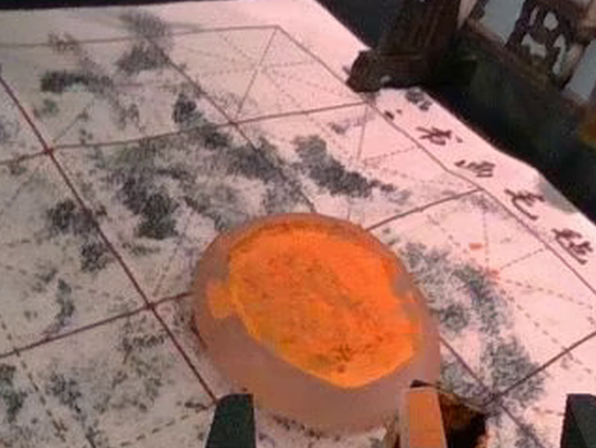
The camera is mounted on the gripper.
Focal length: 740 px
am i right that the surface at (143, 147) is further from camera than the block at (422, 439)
yes
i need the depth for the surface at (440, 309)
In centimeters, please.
approximately 32.1 cm
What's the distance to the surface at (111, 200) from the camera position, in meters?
approximately 0.331 m
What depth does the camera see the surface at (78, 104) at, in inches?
approximately 15.0 in
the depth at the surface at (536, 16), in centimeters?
approximately 39.9 cm
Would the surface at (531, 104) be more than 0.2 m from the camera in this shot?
yes
